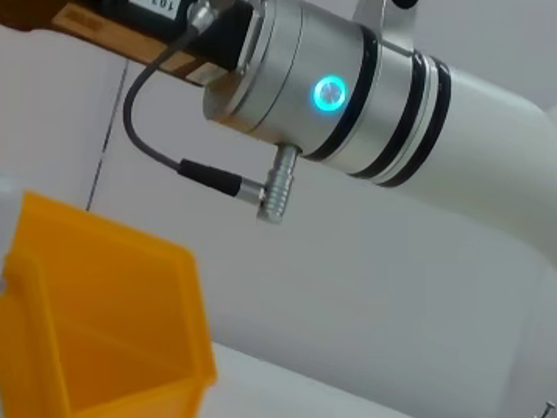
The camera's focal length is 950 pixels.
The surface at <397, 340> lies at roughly 0.812 meters from the camera.
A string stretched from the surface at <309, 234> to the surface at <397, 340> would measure 0.117 meters.
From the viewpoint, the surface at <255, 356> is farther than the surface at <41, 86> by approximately 0.125 meters.
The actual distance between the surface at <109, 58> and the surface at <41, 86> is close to 0.107 meters.
